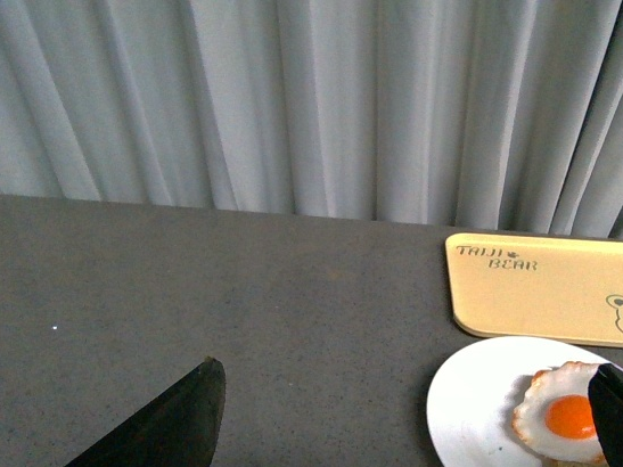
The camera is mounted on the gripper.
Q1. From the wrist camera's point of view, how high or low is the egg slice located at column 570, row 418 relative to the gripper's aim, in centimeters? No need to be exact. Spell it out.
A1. down twenty centimetres

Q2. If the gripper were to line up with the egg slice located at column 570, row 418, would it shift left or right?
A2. right

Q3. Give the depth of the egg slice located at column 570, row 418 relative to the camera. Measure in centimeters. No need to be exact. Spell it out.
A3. thirty-five centimetres

